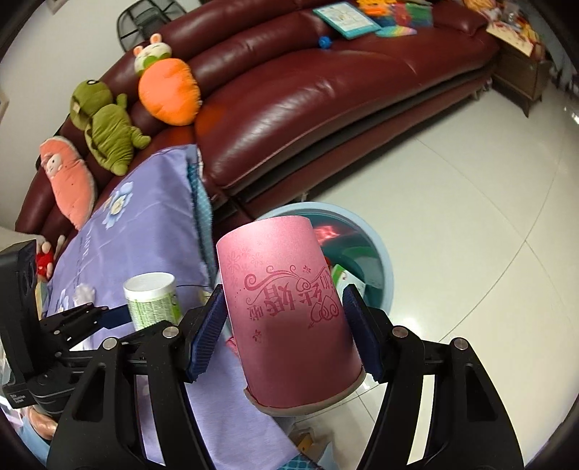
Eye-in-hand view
Report the point-to-point distance between the upturned pink paper cup at pixel <286, 315> and the dark red leather sofa at pixel <326, 90>. [cm] 57.6
I'd like to know the distance between the spot at <410, 228> and the bin at pixel <384, 260>. [cm] 52.6
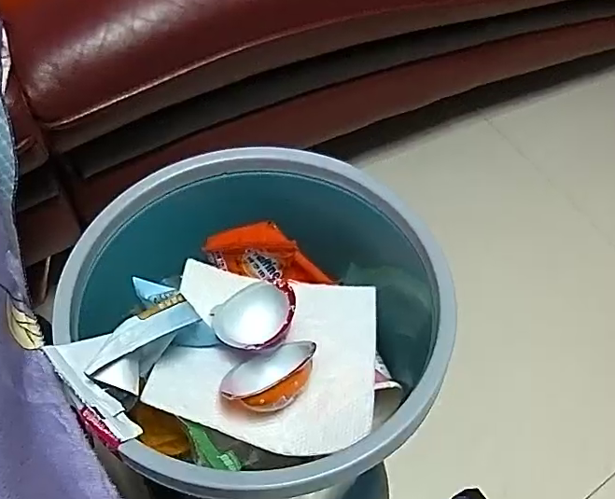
Report the point-to-point distance between the spot at <72, 468> and the white paper sheet at pixel <330, 392>. [cm] 14.9
I'd like to know the distance between the orange wrapper at pixel <260, 253> and the spot at <122, 283>. [cm] 9.7
